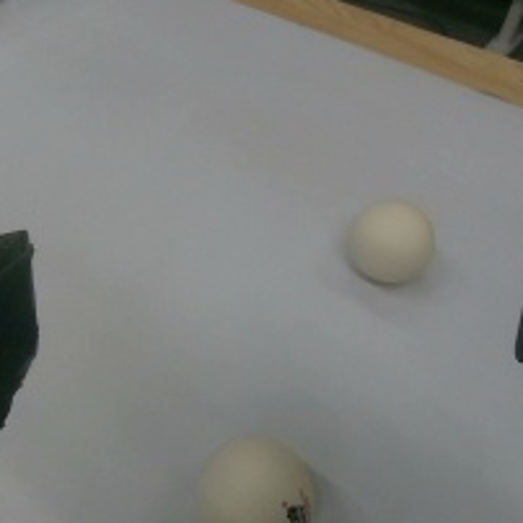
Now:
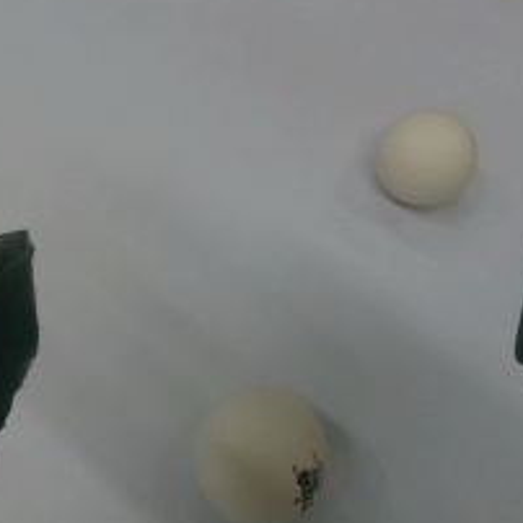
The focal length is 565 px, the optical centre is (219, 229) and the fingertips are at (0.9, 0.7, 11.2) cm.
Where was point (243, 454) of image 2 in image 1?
[233, 492]
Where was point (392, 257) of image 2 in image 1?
[367, 327]
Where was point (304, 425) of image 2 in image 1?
[291, 466]
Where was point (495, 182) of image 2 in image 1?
[455, 262]
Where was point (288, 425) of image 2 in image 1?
[276, 466]
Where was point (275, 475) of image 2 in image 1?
[266, 510]
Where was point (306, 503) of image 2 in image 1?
out of view
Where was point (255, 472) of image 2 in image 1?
[244, 509]
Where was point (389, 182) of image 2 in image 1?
[361, 262]
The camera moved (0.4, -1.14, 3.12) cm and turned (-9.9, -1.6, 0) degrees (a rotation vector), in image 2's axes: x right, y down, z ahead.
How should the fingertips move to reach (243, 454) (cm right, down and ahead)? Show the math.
Match in image 1: (233, 492)
Lens distortion: small
Without the rotation = (233, 492) rotated by (9.9, 1.6, 0) degrees = (247, 381)
Disparity in y = 381 − 454 = -73 px
Pixels from centre = 381 − 229 = 152 px
Depth = (focal length × move down − pixels from centre × move ahead) ÷ disparity = (565 × (-1.14) − 152 × 3.12) ÷ (-73) = (-644.1 − 474.24) ÷ (-73) = -1118.34 ÷ (-73) = 15.3 cm
Right of the camera = (x − centre x) × depth ÷ focal length = (243 − 219) × 15.3 ÷ 565 = 0.6 cm
Down from the camera = (y − centre y) × depth ÷ focal length = (454 − 229) × 15.3 ÷ 565 = 6.1 cm
From the fingertips = (right, down, depth) − fingertips = (0.6, 6.1, 15.3) − (0.9, 0.7, 11.2) = (-0.3, 5.4, 4.1) cm
If I closed now, would that point be between the fingertips? no
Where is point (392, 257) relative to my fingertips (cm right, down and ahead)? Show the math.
Match in image 1: (367, 327)
Lens distortion: small
Without the rotation = (367, 327) rotated by (9.9, 1.6, 0) degrees = (382, 229)
Disparity in y = 229 − 257 = -28 px
Pixels from centre = 229 − 229 = 0 px
Depth = (focal length × move down − pixels from centre × move ahead) ÷ disparity = (565 × (-1.14) − 0 × 3.12) ÷ (-28) = (-644.1 − 0) ÷ (-28) = -644.1 ÷ (-28) = 23.0 cm
Right of the camera = (x − centre x) × depth ÷ focal length = (392 − 219) × 23.0 ÷ 565 = 7.0 cm
Down from the camera = (y − centre y) × depth ÷ focal length = (257 − 229) × 23.0 ÷ 565 = 1.1 cm
From the fingertips = (right, down, depth) − fingertips = (7.0, 1.1, 23.0) − (0.9, 0.7, 11.2) = (6.1, 0.4, 11.8) cm
If I closed now, would that point be between the fingertips? no
